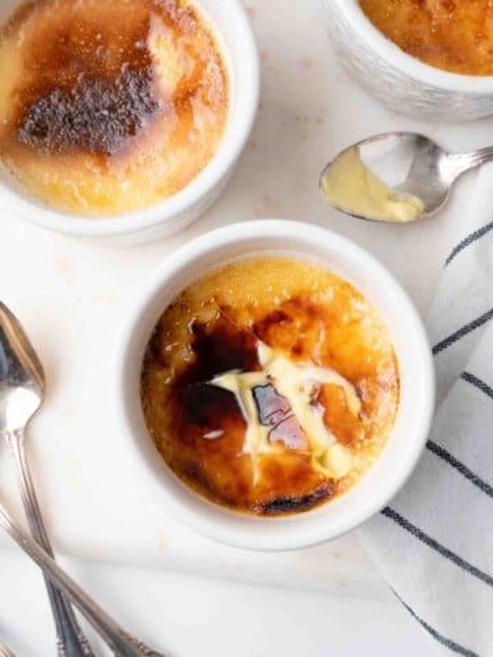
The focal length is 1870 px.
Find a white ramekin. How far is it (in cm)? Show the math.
Position in the image: (408, 371)
Opposite edges: (247, 223), (310, 544)
Span in the image = √((310 - 247)² + (544 - 223)²) = 327 px
True span ≈ 8.8 cm
Distance from the camera = focal length · true span / span in the image = 1870 · 8.8 / 327 = 50.3 cm
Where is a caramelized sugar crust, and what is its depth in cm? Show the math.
Position in the image: (232, 344)
Opposite edges: (174, 470), (355, 292)
Span in the image = √((355 - 174)² + (470 - 292)²) = 254 px
True span ≈ 7.1 cm
Distance from the camera = focal length · true span / span in the image = 1870 · 7.1 / 254 = 52.3 cm
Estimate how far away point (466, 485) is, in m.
0.538
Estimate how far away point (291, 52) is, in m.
0.554
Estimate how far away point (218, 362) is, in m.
0.525
